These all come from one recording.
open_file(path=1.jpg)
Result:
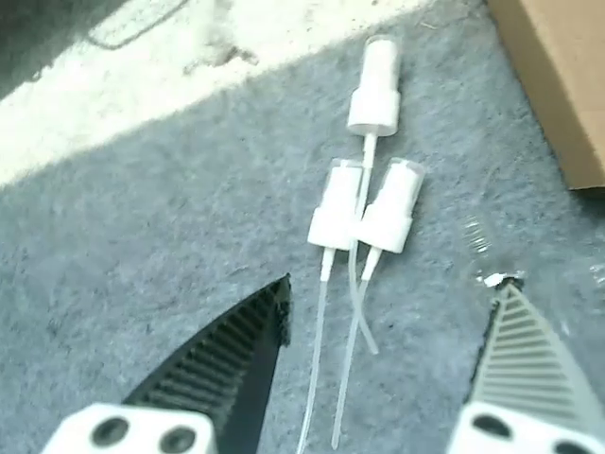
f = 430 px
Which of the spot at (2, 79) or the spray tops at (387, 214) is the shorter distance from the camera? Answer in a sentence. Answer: I'd say the spray tops at (387, 214).
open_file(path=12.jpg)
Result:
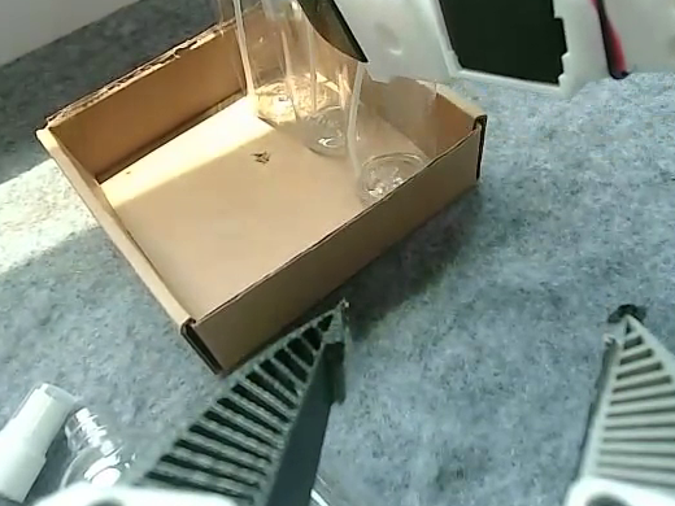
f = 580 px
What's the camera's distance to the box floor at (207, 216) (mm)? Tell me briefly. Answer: About 294mm.
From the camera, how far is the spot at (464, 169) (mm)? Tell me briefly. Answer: Depth: 260mm.
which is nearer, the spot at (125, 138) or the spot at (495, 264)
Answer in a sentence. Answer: Pretty sure it's the spot at (495, 264).
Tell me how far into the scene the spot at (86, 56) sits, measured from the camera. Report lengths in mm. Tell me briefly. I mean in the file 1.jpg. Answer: Roughly 249mm from the viewpoint.
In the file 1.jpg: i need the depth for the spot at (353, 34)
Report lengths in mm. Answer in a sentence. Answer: It's roughly 210mm from the lens.
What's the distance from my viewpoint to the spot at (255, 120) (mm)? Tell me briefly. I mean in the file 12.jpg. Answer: Depth: 329mm.
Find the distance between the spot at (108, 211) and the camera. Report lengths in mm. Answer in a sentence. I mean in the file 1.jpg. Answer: I'd estimate 252mm.
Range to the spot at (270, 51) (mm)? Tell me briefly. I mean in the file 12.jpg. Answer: About 295mm from the camera.
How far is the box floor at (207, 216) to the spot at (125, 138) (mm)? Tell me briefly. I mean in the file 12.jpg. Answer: roughly 70mm
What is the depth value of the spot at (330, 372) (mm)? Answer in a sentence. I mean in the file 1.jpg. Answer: The spot at (330, 372) sits about 224mm away.
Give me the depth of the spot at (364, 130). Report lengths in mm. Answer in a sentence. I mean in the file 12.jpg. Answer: I'd say 309mm.
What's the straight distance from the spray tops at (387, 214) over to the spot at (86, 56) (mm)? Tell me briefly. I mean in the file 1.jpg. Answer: 197mm
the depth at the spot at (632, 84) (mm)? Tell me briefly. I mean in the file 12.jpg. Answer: Approximately 298mm.
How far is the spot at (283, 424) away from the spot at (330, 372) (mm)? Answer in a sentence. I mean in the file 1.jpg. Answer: It's about 41mm.
